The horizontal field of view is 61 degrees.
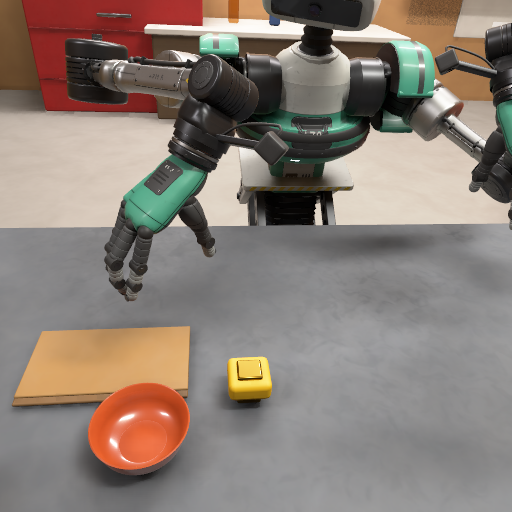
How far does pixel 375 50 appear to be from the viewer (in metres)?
4.068

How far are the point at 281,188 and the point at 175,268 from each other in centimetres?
39.8

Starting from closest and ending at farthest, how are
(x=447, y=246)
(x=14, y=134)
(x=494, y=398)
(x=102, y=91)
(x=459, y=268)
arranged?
(x=494, y=398) < (x=102, y=91) < (x=459, y=268) < (x=447, y=246) < (x=14, y=134)

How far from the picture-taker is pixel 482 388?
0.614 m

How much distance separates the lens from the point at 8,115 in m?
4.119

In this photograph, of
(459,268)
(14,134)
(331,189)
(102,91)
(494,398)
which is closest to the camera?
(494,398)

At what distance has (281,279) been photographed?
31.64 inches

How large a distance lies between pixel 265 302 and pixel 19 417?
15.41 inches

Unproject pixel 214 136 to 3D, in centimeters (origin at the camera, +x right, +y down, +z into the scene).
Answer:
(-4.5, -12.9, 47.1)

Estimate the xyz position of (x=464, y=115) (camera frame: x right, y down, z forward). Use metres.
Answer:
(2.328, -1.569, 4.867)

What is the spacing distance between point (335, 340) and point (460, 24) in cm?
551.1

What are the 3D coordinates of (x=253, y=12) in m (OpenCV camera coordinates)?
(-0.027, -2.612, 4.674)

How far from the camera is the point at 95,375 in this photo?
588mm

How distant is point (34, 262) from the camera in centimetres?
81.1

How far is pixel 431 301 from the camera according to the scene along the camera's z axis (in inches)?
30.34

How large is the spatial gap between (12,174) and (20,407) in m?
2.965

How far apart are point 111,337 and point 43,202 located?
2411mm

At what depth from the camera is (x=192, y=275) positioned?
31.54 inches

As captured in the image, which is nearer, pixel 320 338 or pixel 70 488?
pixel 70 488

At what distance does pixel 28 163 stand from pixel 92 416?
3.223 metres

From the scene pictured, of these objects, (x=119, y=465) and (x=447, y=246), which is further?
(x=447, y=246)

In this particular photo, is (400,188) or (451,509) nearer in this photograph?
(451,509)

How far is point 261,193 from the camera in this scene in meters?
1.149
